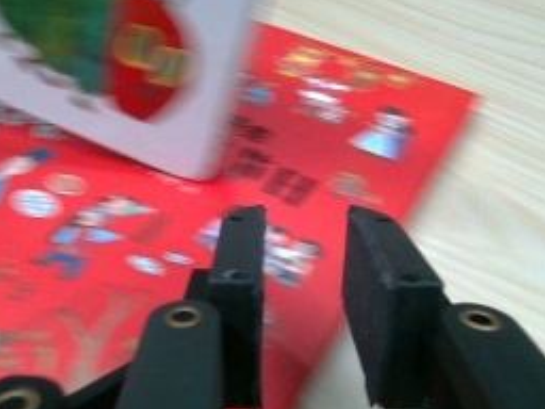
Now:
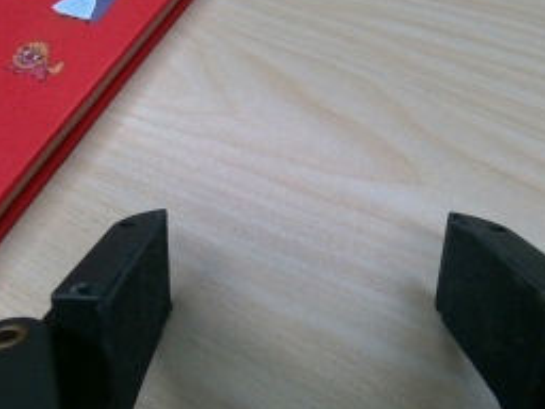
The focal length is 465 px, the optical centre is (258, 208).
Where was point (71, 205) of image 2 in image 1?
hidden
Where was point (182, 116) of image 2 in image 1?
[467, 251]
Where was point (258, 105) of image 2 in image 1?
[533, 250]
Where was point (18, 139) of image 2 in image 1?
hidden
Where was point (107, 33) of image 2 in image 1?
[406, 172]
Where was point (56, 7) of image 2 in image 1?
[359, 144]
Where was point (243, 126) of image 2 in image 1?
[524, 269]
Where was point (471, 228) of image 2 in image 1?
on the gripper
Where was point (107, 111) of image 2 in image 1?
hidden
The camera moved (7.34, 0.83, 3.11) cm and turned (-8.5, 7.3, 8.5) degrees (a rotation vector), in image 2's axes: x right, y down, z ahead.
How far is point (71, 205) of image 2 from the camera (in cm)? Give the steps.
Match in image 1: hidden, so can't triangulate
Depth ≈ 12.0 cm
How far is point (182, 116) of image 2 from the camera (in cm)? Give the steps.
Match in image 1: (467, 251)
Lens distortion: small
Corrected for the turn = (467, 251) rotated by (8.5, -7.3, -8.5) degrees = (399, 156)
Parallax in x = 399 − 182 = 217 px
Pixels from centre = 399 − 258 = 141 px
Depth = (focal length × move right − pixels from centre × move ahead) ÷ parallax = (465 × 7.34 − 141 × 3.11) ÷ 217 = (3413.1 − 438.51) ÷ 217 = 2974.59 ÷ 217 = 13.7 cm
